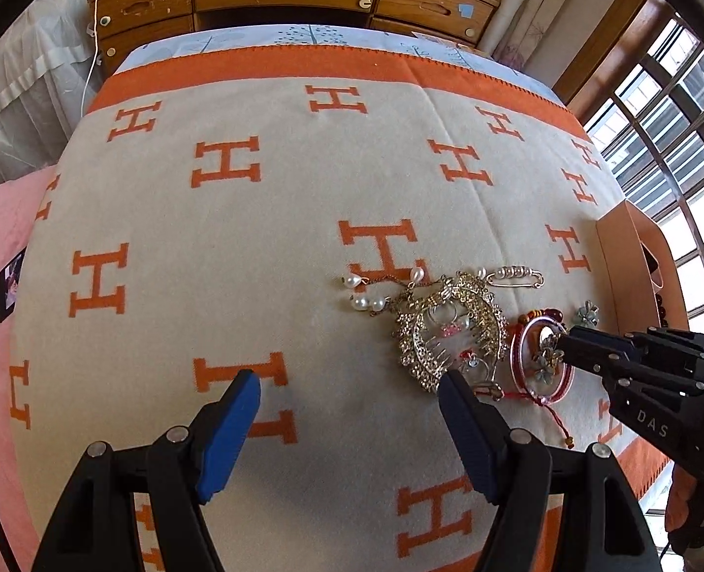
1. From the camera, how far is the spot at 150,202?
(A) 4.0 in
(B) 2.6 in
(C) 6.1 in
C
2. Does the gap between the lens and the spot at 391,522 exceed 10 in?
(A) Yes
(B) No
B
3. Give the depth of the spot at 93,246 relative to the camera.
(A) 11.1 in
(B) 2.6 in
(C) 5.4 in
C
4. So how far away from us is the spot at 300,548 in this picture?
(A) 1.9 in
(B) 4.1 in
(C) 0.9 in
B
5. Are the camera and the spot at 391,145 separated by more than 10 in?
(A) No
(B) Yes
A
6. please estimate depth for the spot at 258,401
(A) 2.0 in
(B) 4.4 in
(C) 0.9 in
B
